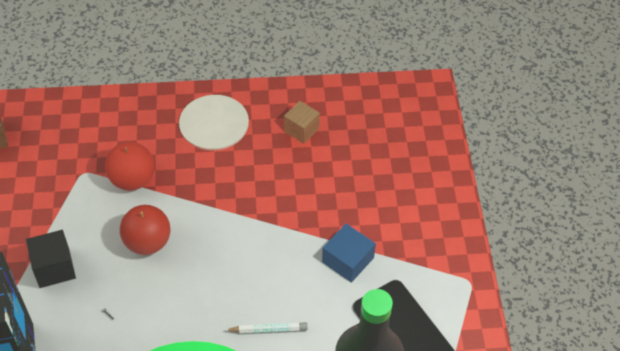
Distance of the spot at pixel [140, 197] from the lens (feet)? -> 4.7 feet
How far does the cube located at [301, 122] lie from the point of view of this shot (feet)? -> 4.9 feet
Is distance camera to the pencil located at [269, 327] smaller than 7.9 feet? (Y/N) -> Y
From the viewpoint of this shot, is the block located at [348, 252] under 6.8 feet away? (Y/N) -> Y
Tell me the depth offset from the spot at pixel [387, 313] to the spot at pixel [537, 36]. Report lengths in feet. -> 6.3 feet
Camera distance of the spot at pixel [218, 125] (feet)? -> 5.0 feet
